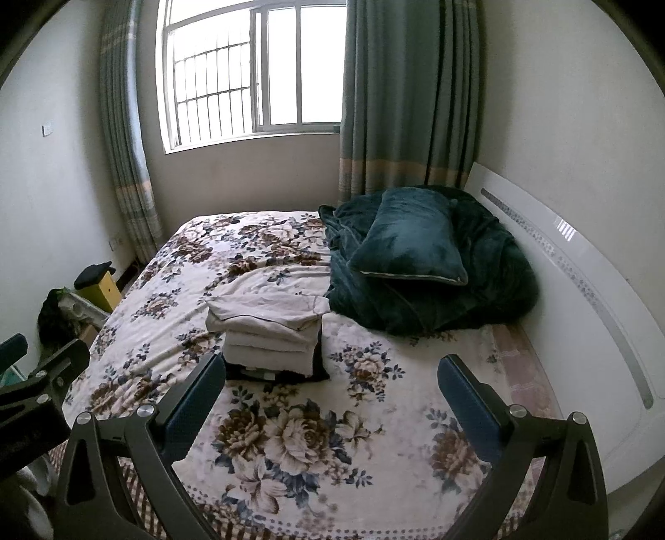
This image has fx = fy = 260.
Given the spot at column 206, row 163 and the spot at column 399, row 103, return the one farther from the camera.
=> spot at column 206, row 163
From this vantage point, how far off is the spot at column 498, row 201 in cm?
=> 109
Which one is farther, camera-wise: the spot at column 288, row 400 or the spot at column 283, row 459?
=> spot at column 288, row 400
How far from the spot at column 288, row 400 is the spot at column 350, row 108 in cm?
=> 150
What's the 3D distance the spot at column 399, row 103 to the spot at column 283, row 459 in cm?
=> 174
